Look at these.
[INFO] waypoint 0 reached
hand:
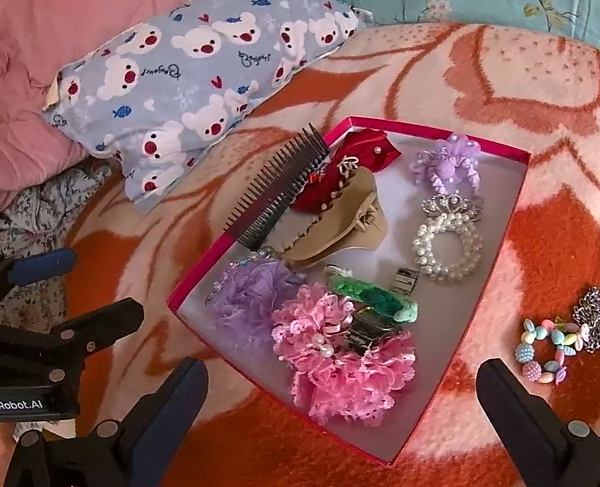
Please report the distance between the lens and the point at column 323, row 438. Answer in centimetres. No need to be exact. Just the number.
18
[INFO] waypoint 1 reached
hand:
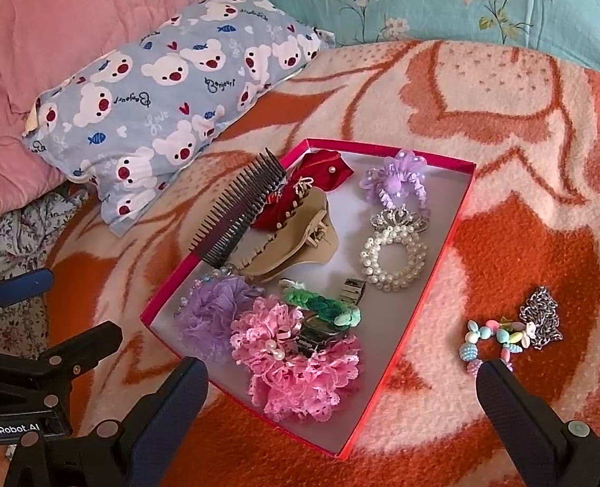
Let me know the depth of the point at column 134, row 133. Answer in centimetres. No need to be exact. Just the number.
42
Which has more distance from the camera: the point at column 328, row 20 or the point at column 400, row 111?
point at column 328, row 20
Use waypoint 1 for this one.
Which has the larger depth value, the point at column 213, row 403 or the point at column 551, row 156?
point at column 551, row 156
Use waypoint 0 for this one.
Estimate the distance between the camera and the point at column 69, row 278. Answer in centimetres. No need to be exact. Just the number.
40
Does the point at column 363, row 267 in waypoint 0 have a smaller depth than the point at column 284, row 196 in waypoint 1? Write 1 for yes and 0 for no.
1
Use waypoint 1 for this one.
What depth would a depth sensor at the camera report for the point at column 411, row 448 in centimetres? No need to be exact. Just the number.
16
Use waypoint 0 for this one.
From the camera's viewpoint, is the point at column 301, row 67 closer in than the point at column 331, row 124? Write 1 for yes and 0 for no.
0
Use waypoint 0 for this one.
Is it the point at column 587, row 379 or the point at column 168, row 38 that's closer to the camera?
point at column 587, row 379
